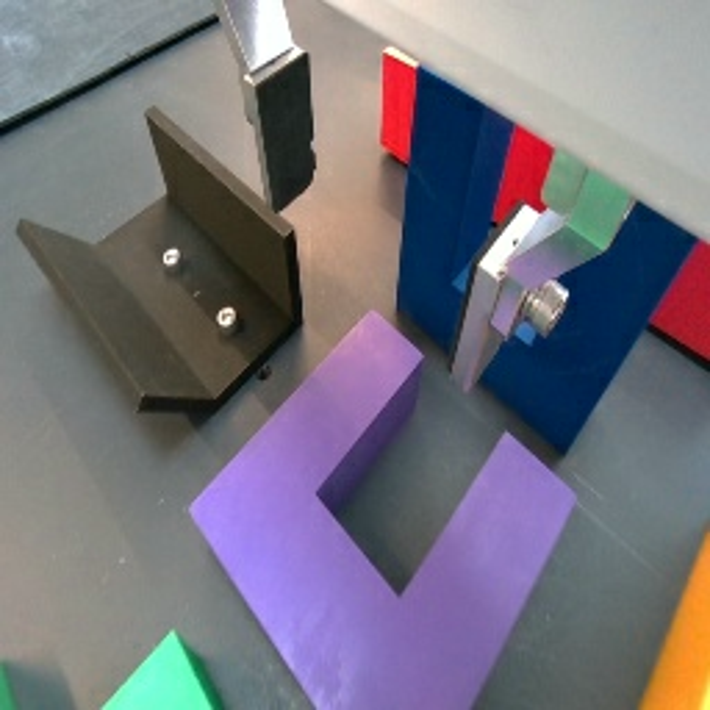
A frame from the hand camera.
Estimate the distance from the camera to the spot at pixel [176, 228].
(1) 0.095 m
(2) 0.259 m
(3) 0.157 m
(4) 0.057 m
(2) 0.259 m
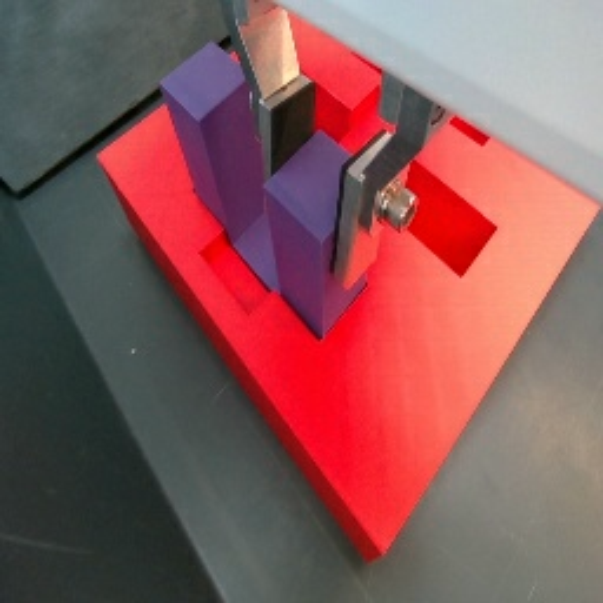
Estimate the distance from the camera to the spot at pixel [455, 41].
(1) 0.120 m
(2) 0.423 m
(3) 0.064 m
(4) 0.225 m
(3) 0.064 m
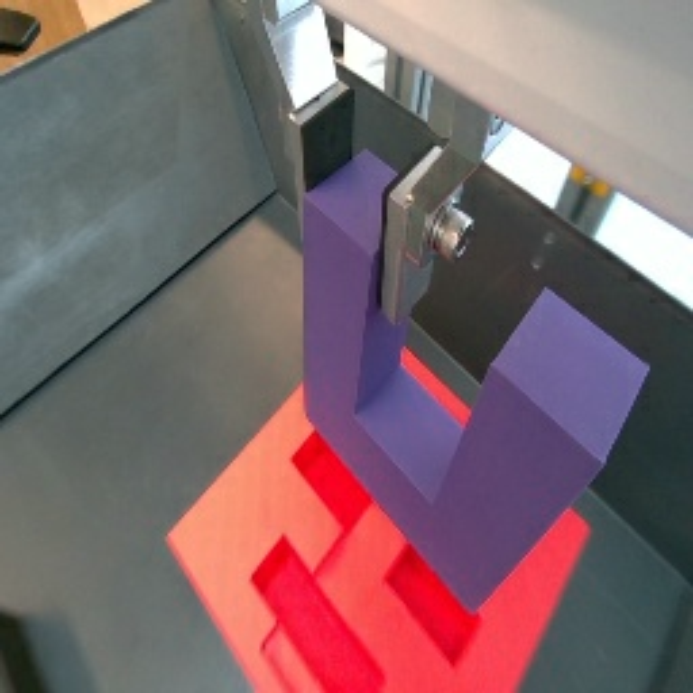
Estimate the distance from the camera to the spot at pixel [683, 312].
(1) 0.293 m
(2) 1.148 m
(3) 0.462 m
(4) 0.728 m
(1) 0.293 m
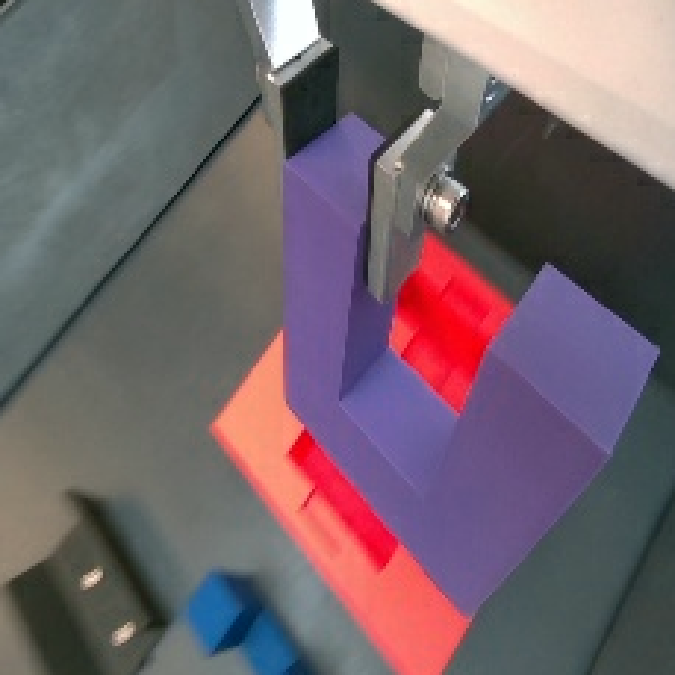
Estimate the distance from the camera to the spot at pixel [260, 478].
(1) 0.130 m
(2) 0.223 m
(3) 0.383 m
(3) 0.383 m
